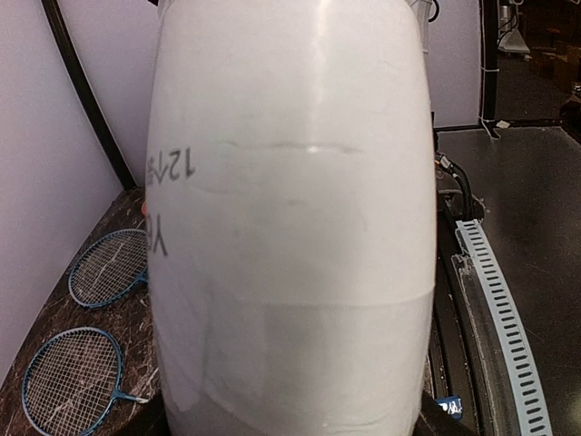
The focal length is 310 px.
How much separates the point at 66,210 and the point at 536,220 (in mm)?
987

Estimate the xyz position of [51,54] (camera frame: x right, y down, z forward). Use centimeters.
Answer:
(-60.6, -42.8, 57.8)

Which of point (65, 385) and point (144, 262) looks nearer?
point (65, 385)

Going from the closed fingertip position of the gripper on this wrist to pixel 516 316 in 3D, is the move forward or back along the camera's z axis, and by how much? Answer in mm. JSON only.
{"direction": "forward", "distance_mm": 201}

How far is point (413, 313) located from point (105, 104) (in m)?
0.936

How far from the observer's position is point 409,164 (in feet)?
0.165

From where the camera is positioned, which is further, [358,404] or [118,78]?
[118,78]

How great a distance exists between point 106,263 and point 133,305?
0.531 ft

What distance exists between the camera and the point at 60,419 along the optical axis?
1.003 feet

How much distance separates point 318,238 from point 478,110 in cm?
80.0

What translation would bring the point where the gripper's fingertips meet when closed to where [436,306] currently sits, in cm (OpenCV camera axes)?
(19.0, 5.5, 25.5)

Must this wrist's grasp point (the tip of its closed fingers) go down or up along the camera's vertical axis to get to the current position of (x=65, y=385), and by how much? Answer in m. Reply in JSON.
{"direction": "down", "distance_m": 0.204}

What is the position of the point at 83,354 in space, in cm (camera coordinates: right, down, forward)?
(-32.5, 22.0, 40.1)

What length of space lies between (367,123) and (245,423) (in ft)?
0.182

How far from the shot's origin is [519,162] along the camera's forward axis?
50.9 cm

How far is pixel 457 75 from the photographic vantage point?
0.591 m

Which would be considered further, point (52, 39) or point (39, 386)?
point (52, 39)

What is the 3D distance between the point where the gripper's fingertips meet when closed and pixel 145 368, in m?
0.367

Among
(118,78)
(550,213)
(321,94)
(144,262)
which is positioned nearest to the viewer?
(321,94)

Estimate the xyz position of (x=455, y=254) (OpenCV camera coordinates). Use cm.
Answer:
(24.1, 5.0, 38.9)

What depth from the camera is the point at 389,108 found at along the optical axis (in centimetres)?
4.8

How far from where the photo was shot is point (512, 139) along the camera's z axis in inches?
22.57

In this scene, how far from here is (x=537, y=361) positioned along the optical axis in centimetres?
24.2

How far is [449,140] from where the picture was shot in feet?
2.063

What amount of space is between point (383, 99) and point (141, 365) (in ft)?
1.473

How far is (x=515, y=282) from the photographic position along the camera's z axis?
1.077ft

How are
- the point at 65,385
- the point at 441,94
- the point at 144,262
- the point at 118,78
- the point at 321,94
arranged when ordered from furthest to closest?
the point at 118,78 → the point at 441,94 → the point at 144,262 → the point at 65,385 → the point at 321,94
